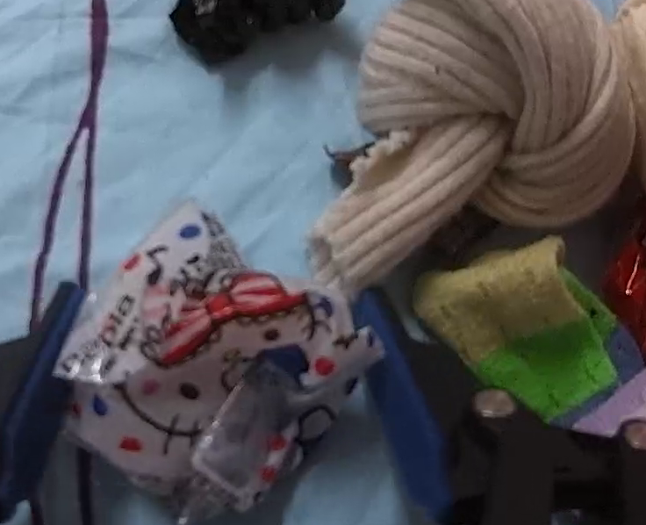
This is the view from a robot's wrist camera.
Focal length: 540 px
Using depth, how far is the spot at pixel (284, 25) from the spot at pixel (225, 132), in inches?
2
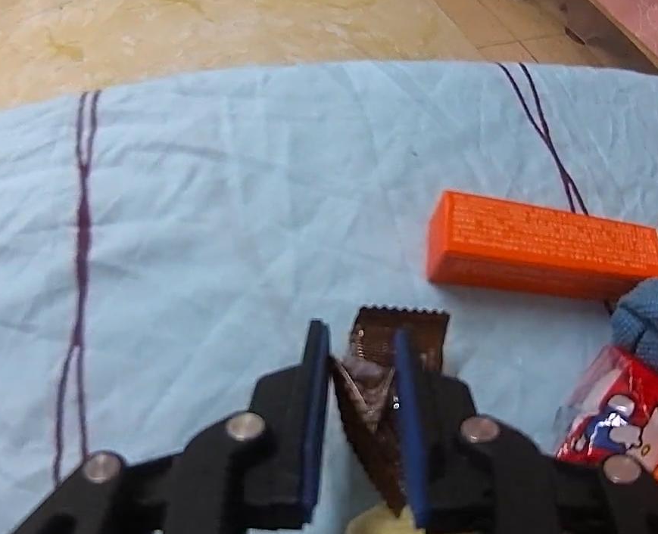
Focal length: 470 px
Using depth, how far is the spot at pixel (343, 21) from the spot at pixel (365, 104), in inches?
53
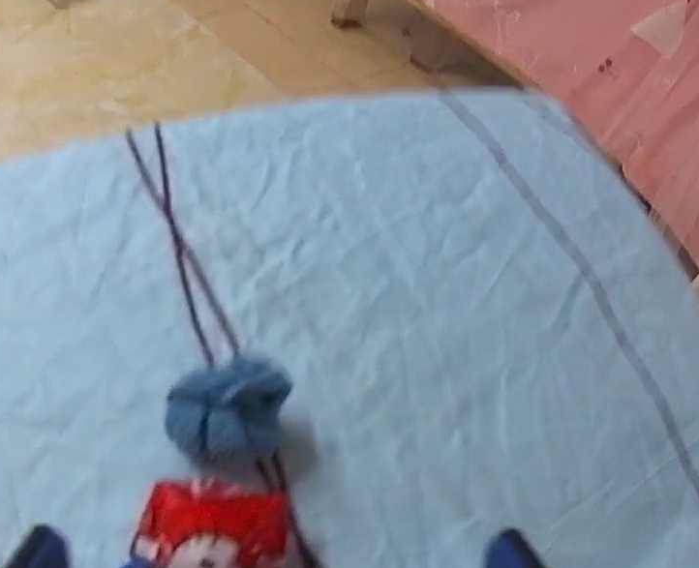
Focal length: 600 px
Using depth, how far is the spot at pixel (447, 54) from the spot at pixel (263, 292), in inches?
66
